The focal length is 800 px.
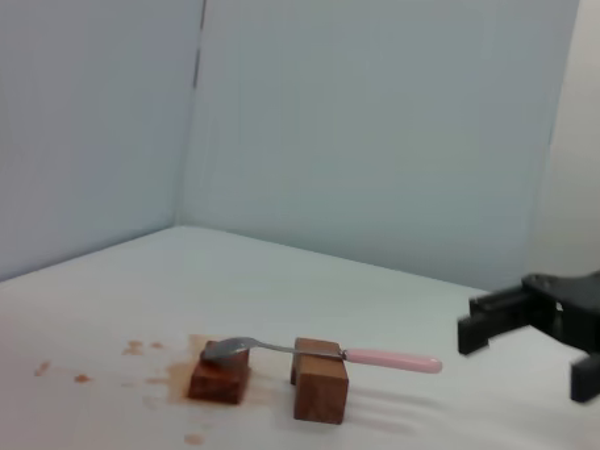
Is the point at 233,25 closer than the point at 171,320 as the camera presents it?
No

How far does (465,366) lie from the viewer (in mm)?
617

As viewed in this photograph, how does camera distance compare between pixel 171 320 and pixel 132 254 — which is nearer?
pixel 171 320

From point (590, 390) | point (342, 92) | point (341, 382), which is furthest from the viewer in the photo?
point (342, 92)

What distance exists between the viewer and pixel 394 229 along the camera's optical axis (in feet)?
2.99

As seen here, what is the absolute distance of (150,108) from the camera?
83.4 cm

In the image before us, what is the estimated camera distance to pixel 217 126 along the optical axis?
932 mm

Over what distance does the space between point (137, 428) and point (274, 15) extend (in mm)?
572

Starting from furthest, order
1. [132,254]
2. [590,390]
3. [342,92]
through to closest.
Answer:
[342,92], [132,254], [590,390]

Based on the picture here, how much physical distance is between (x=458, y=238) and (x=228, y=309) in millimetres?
336

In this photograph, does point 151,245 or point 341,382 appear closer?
point 341,382

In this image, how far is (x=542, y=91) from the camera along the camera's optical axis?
858mm

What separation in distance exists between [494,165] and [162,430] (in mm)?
549

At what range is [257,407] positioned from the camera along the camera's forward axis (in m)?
0.49

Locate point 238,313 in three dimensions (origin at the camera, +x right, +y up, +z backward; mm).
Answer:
(-51, -74, -664)

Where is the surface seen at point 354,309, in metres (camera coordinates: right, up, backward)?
(0.049, -0.076, -0.718)

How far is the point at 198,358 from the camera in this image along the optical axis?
55.5 centimetres

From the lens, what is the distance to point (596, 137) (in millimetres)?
2284

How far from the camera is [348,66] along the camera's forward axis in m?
0.89

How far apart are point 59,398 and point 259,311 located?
0.765 ft

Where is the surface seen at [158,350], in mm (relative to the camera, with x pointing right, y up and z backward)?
(-99, -88, -561)

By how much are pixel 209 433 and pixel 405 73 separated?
540 millimetres

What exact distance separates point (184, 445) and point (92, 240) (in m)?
0.39
